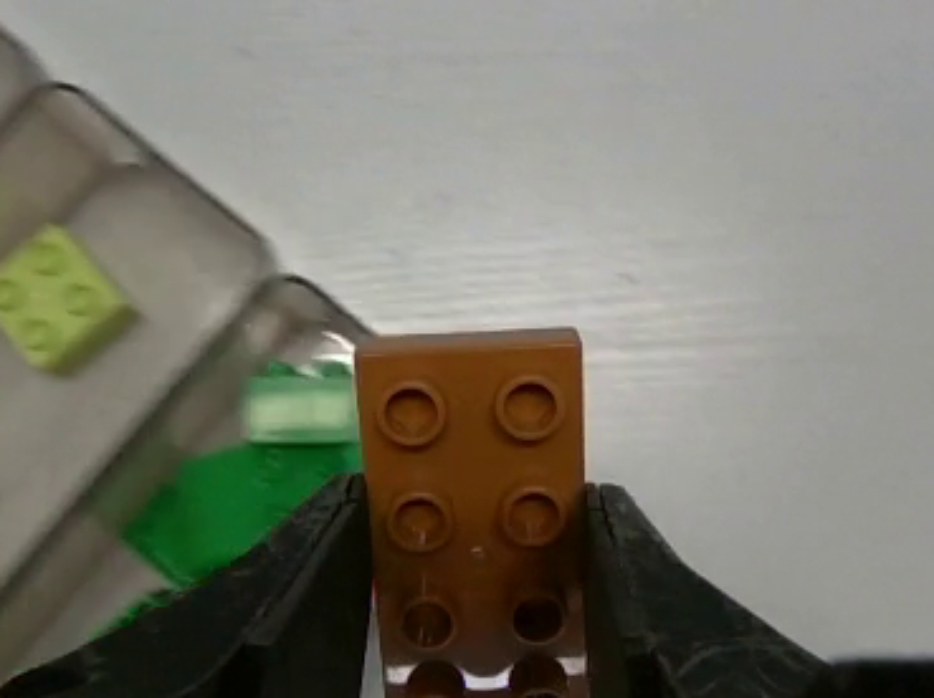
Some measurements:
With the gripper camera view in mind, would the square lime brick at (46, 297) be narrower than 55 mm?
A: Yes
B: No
A

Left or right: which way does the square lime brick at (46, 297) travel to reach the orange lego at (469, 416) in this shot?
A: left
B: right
B

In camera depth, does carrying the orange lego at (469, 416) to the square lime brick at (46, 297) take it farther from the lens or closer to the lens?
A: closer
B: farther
B

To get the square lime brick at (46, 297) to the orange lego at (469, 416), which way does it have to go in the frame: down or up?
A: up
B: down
B

